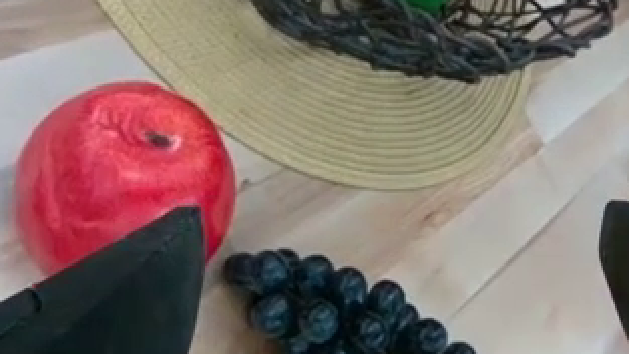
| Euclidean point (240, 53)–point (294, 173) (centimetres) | 7.2 |
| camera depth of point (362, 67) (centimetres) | 39.7 |
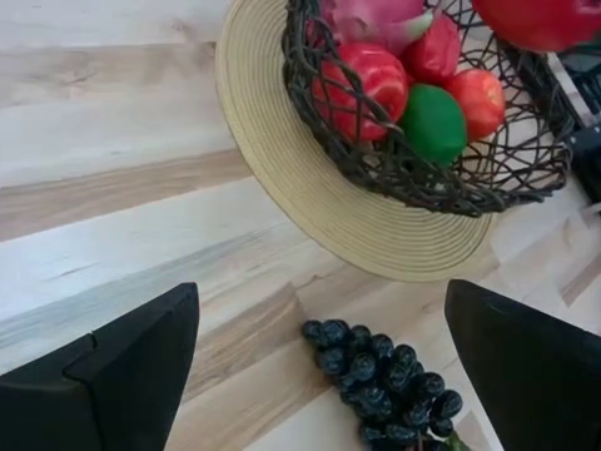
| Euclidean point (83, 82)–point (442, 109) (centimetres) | 28.0 |
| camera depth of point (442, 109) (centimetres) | 34.0 |
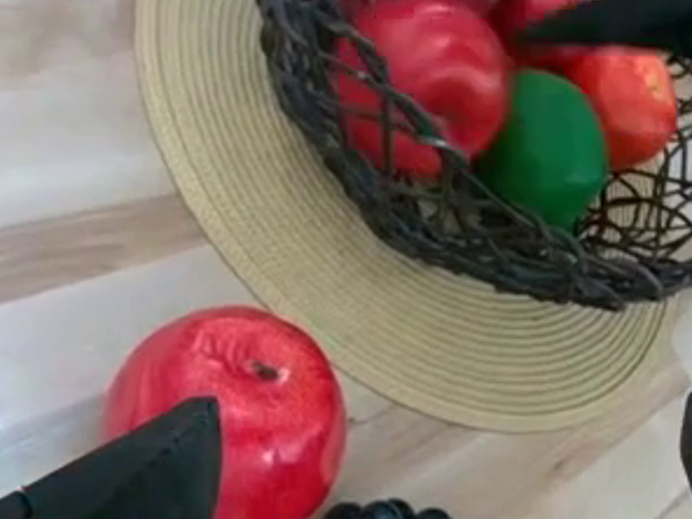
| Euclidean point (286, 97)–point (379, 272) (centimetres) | 9.6 |
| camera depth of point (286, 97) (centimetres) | 33.7 |
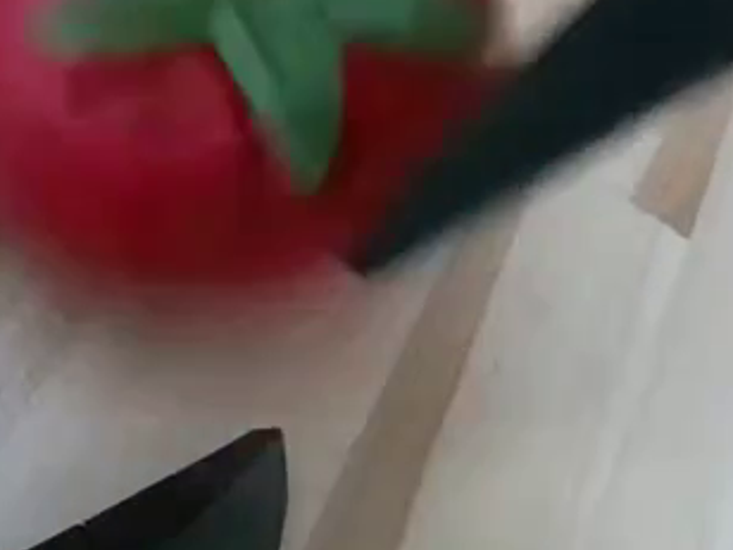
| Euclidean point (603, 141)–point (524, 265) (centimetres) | 8.5 |
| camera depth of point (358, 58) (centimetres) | 7.6 |
